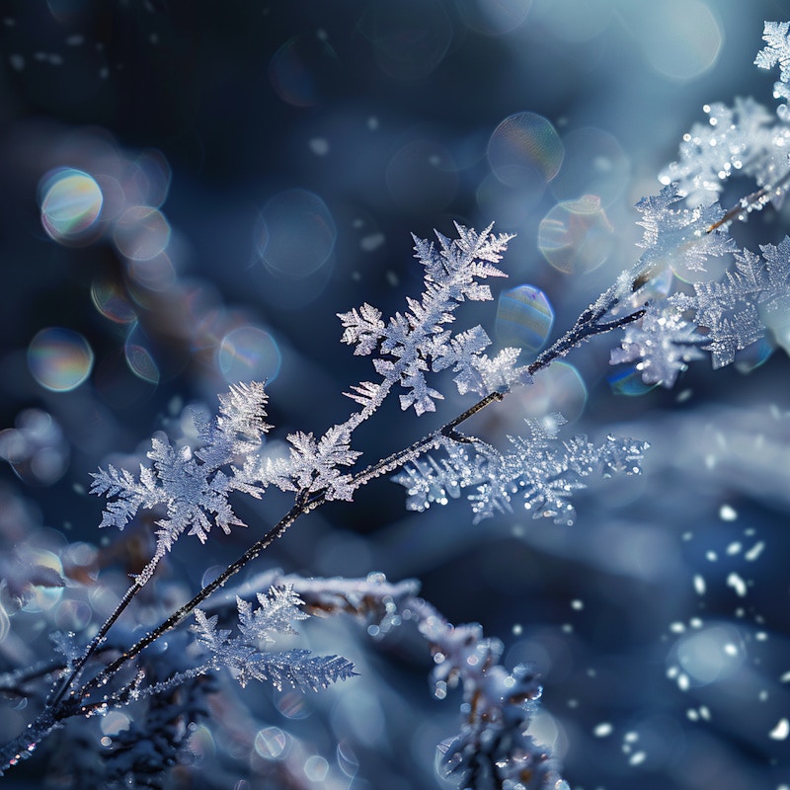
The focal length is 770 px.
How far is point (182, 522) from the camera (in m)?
0.05
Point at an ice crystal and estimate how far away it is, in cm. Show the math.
Location: (518, 472)
Opposite edges: (398, 482), (641, 456)
Size in the image = sqrt((641 - 398)**2 + (482 - 456)**2) = 244 px
Actual size ~ 1.6 cm
Distance = focal length * actual size / size in the image = 770 * 1.6 / 244 = 5.0 cm
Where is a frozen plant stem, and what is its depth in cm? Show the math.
Location: (312, 505)
Opposite edges: (55, 697), (643, 312)
Size in the image = sqrt((643 - 55)**2 + (697 - 312)**2) = 703 px
Actual size ~ 4.5 cm
Distance = focal length * actual size / size in the image = 770 * 4.5 / 703 = 4.9 cm
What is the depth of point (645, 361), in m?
0.05
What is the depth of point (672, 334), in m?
0.05
